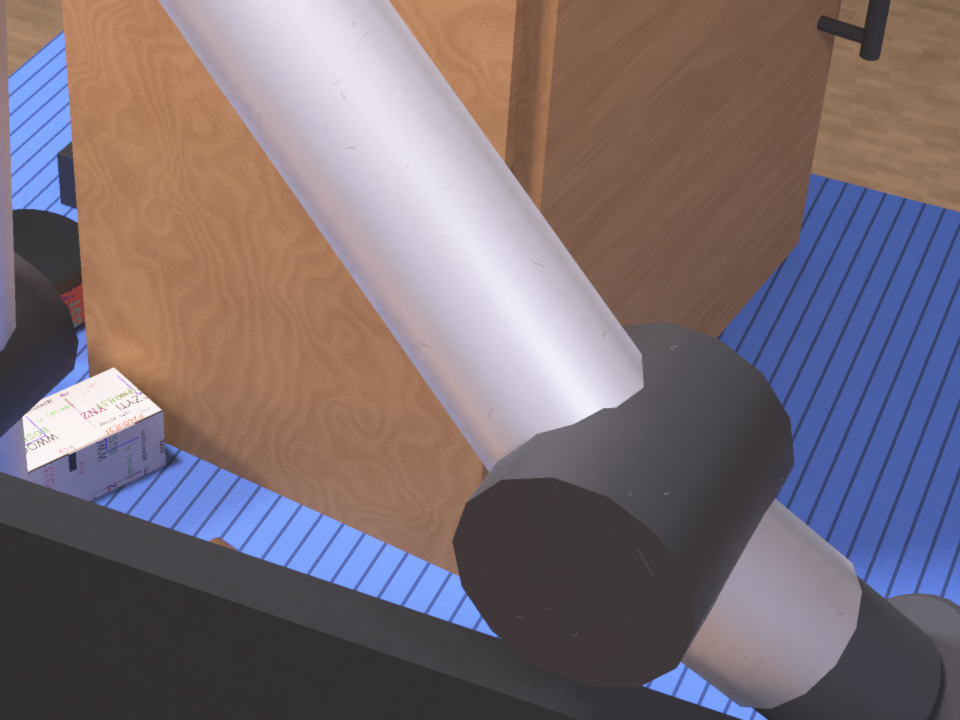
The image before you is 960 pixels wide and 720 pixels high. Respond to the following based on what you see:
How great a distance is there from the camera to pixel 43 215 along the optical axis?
118.7 cm

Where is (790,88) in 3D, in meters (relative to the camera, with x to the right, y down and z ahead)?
(0.164, -0.143, 1.140)

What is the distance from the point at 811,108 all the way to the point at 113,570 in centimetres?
63.9

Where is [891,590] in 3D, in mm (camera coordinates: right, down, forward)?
(198, 111, 1041)

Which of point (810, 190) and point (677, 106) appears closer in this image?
point (677, 106)

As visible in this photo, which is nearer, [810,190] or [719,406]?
[719,406]

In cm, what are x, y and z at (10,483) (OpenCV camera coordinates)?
(-14.7, 3.9, 67.8)

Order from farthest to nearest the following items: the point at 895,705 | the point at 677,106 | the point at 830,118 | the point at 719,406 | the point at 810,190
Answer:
1. the point at 830,118
2. the point at 810,190
3. the point at 677,106
4. the point at 895,705
5. the point at 719,406

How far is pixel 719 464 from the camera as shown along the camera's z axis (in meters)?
0.562

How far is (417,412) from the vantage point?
98.7 cm

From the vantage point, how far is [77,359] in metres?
1.145

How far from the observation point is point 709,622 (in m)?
0.578

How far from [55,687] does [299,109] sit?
9.17 inches

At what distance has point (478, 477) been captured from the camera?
38.92 inches

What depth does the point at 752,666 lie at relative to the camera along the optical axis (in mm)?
591

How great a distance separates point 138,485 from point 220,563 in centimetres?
42.5

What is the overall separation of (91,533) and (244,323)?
36.2 cm

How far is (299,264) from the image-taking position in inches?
38.45

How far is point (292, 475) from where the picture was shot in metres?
1.057

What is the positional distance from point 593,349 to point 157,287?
19.87 inches

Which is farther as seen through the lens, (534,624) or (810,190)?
(810,190)

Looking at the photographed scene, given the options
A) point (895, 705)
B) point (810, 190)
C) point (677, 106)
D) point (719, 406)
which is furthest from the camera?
point (810, 190)

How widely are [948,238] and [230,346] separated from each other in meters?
0.473
